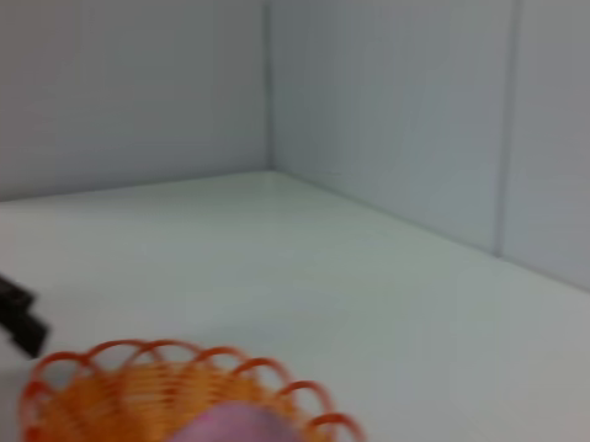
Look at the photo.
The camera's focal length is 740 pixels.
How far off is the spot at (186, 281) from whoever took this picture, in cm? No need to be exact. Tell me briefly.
The spot at (186, 281) sits about 57 cm away.

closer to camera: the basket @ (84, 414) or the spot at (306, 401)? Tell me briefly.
The basket @ (84, 414) is nearer.

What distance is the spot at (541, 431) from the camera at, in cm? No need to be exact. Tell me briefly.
It's roughly 38 cm from the lens.

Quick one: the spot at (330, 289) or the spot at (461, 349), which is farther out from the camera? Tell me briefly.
It's the spot at (330, 289).

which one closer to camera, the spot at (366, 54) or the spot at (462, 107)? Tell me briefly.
The spot at (462, 107), I think.

